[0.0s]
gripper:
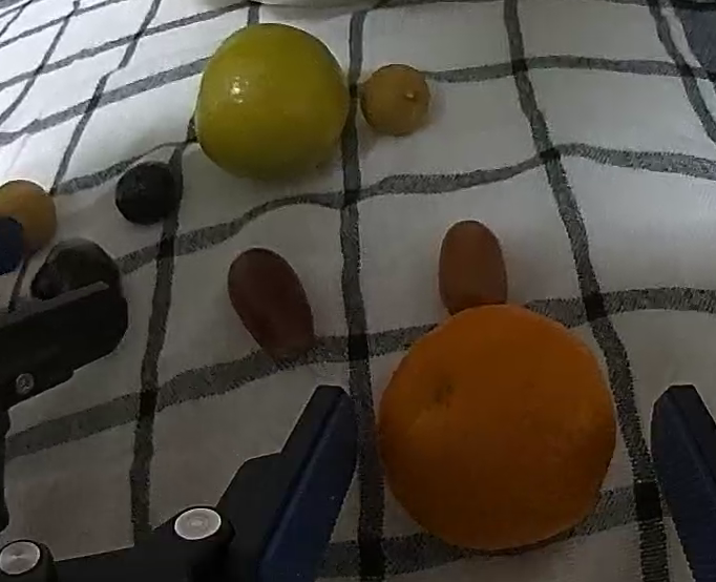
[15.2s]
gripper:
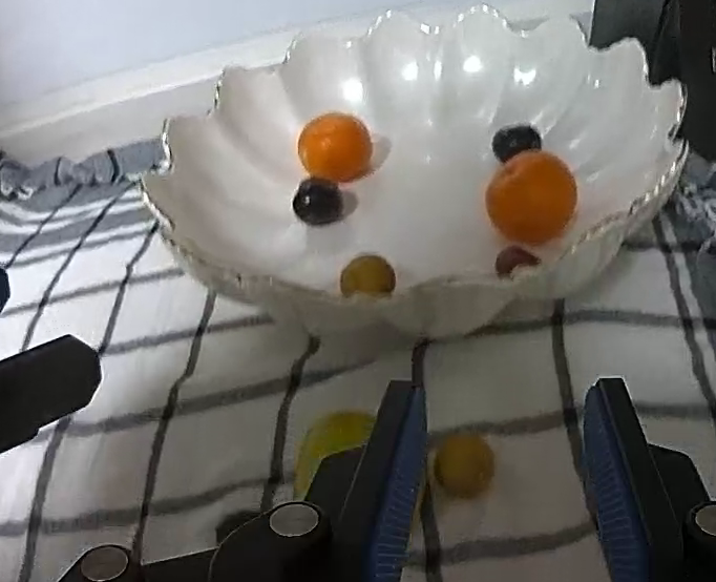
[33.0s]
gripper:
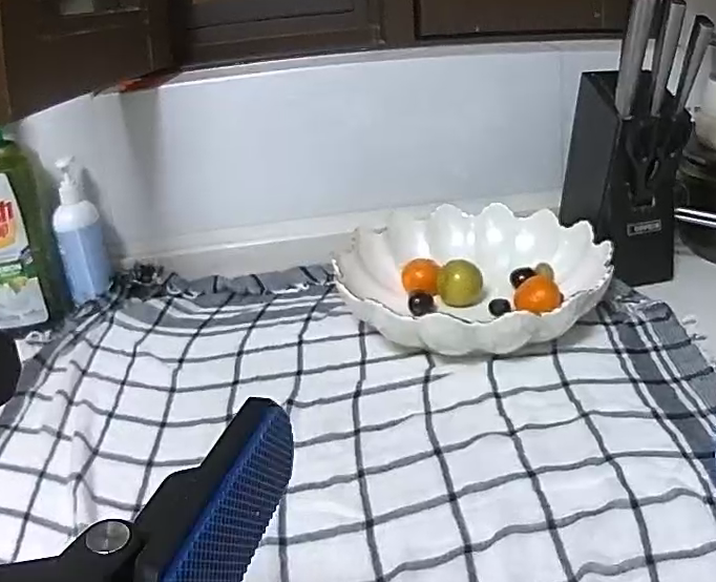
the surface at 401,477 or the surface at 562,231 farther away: surface at 562,231
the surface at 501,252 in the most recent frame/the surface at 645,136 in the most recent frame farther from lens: surface at 501,252 in the most recent frame
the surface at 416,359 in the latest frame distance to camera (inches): 23.7
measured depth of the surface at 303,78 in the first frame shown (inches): 6.9
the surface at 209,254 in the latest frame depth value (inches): 31.6
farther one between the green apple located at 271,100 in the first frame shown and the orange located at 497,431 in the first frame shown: green apple
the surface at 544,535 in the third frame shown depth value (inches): 15.2
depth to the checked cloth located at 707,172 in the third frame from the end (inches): 6.6
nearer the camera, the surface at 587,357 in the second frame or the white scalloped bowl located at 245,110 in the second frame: surface at 587,357 in the second frame
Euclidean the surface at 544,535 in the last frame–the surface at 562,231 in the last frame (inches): 16.0
